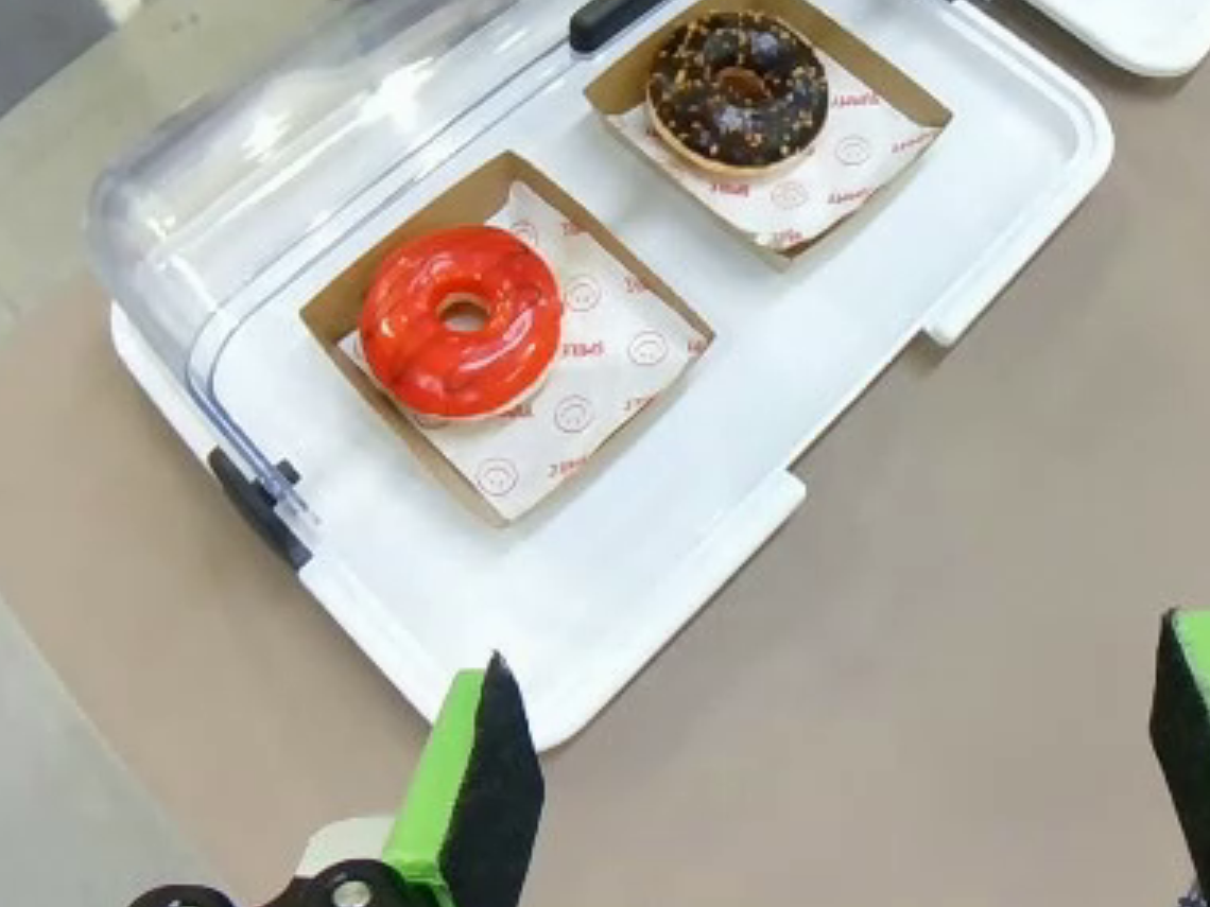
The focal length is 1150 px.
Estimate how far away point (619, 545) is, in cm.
49.1
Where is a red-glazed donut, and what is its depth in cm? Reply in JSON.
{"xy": [444, 367], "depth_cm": 48.1}
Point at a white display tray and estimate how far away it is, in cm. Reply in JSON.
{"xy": [581, 590], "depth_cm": 48.0}
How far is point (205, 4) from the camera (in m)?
1.734
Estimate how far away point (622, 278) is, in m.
0.541
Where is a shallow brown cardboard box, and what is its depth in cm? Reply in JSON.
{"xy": [479, 192], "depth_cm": 53.9}
